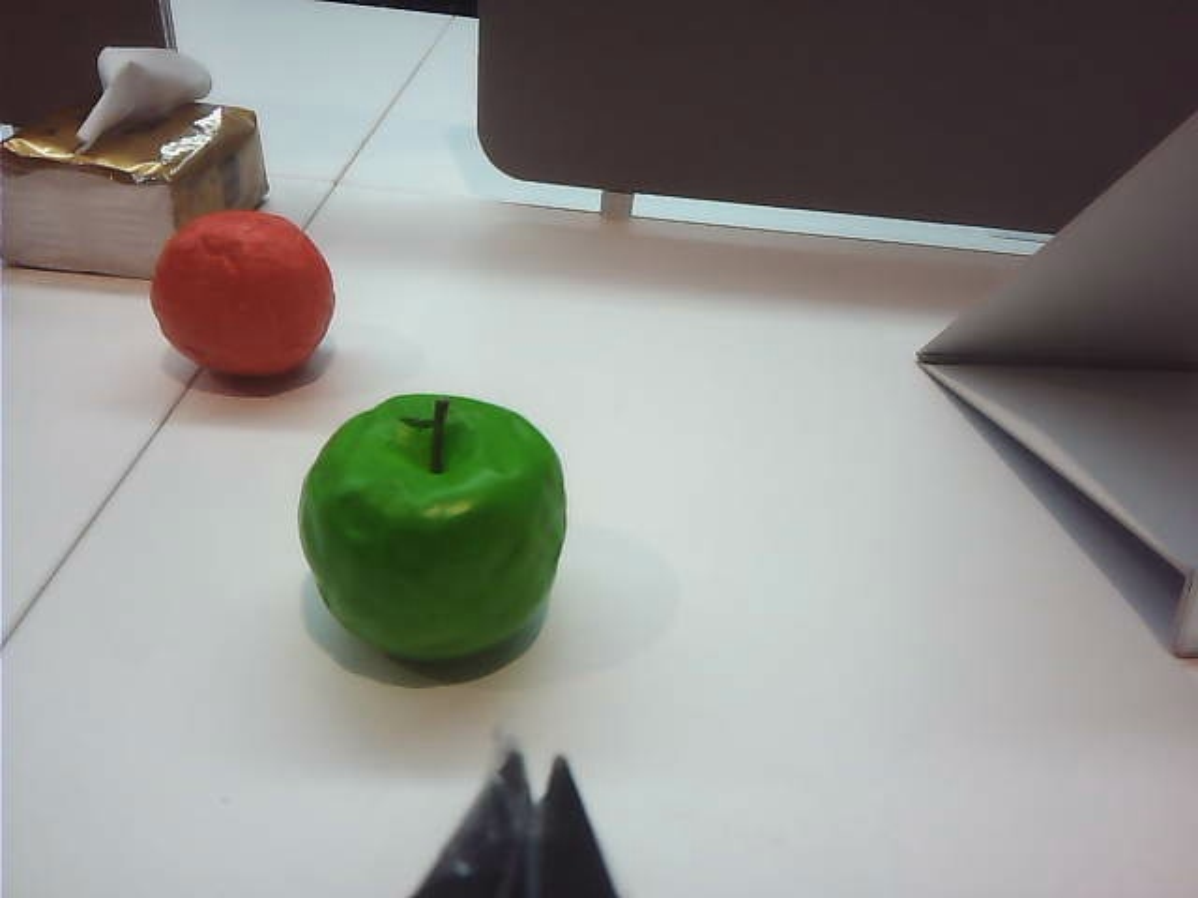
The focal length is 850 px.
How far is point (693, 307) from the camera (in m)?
0.515
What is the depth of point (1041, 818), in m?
0.250
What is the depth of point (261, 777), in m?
0.234
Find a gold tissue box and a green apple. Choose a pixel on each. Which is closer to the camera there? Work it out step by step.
Gold tissue box: at (122, 176), depth ≈ 43.0 cm
Green apple: at (435, 528), depth ≈ 23.3 cm
Depths: 23.3 < 43.0
Answer: green apple
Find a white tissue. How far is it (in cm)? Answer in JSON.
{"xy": [145, 79], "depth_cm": 46.6}
